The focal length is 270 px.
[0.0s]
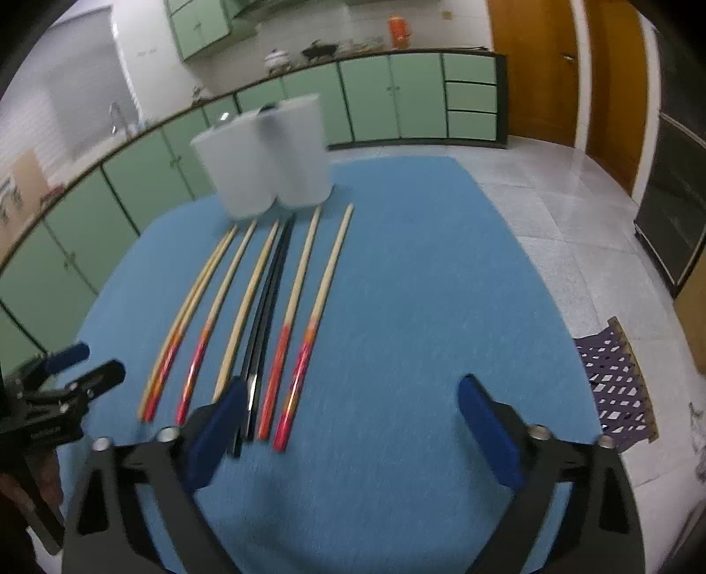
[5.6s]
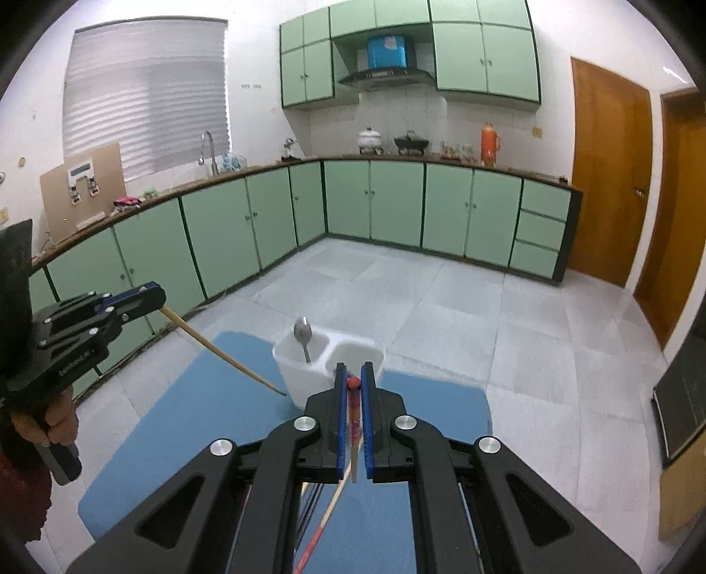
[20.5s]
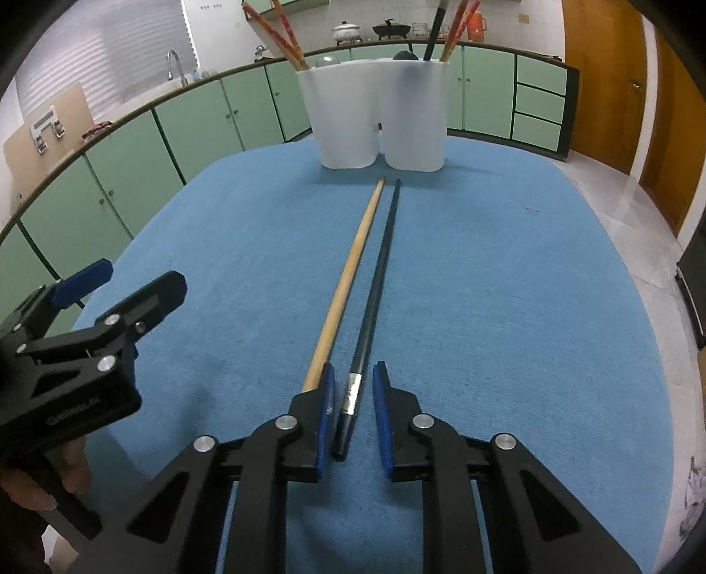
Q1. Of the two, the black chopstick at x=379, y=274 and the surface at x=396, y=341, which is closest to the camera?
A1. the surface at x=396, y=341

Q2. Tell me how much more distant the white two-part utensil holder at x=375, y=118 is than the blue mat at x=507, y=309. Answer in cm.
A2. 9 cm

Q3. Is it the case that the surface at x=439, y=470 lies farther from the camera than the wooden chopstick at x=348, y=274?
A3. nope

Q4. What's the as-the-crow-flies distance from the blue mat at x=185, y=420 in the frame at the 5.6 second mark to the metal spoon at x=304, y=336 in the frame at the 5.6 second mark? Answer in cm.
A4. 28 cm

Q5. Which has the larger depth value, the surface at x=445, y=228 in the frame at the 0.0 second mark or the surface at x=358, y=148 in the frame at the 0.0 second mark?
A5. the surface at x=358, y=148 in the frame at the 0.0 second mark

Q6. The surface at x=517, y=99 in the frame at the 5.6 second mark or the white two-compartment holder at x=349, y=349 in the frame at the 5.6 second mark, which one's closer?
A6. the white two-compartment holder at x=349, y=349 in the frame at the 5.6 second mark

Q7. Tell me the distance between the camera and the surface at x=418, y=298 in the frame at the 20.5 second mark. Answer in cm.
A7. 16 cm

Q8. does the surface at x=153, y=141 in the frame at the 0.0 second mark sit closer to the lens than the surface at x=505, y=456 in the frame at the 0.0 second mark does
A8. nope

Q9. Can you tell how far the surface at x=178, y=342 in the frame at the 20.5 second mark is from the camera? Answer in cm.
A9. 16 cm

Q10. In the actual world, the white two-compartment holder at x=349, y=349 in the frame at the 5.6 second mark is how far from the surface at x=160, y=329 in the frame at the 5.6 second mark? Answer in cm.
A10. 151 cm

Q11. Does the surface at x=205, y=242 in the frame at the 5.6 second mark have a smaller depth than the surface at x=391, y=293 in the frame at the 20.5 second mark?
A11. nope

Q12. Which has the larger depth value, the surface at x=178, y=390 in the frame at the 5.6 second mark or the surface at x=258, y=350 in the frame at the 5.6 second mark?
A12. the surface at x=258, y=350 in the frame at the 5.6 second mark

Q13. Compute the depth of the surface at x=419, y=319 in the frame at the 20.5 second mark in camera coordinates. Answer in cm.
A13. 15 cm

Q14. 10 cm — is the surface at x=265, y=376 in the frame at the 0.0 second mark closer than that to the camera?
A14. nope

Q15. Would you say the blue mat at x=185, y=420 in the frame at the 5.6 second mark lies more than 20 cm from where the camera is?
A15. yep

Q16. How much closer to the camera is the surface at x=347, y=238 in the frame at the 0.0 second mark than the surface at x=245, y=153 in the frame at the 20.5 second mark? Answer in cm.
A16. 15 cm

